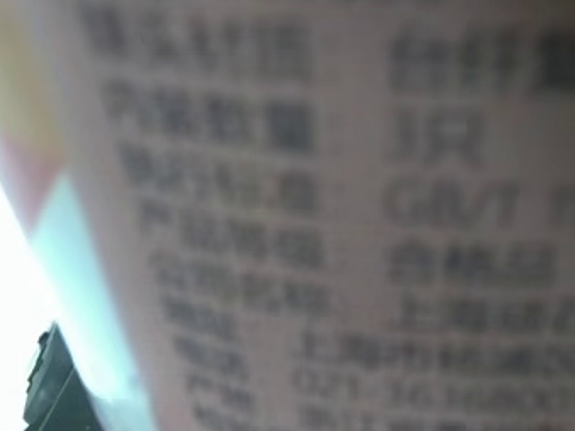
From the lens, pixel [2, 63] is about 0.05 metres away.
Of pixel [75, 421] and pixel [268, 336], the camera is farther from pixel [75, 421].
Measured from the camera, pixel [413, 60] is 0.03 metres away.
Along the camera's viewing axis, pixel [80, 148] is 0.04 metres out.
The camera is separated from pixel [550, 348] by 0.04 metres.
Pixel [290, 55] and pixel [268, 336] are 0.02 metres apart.
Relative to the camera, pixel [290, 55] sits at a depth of 0.04 metres.
